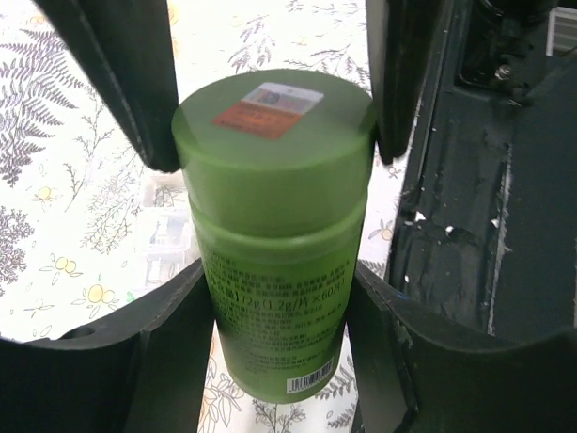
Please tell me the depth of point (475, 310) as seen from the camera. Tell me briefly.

Its depth is about 25.7 centimeters.

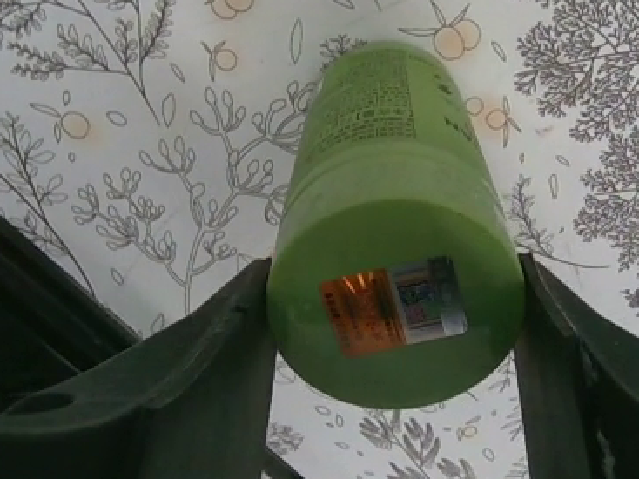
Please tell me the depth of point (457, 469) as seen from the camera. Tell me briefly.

Its depth is about 30.1 centimeters.

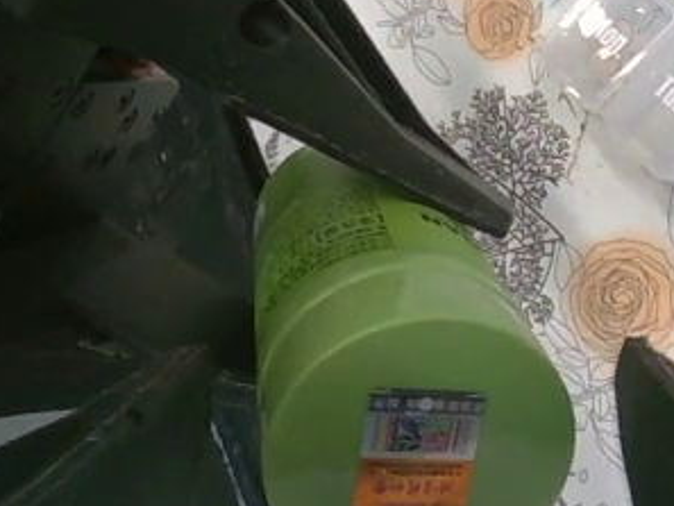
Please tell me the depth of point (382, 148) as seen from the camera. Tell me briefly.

Its depth is about 16.6 centimeters.

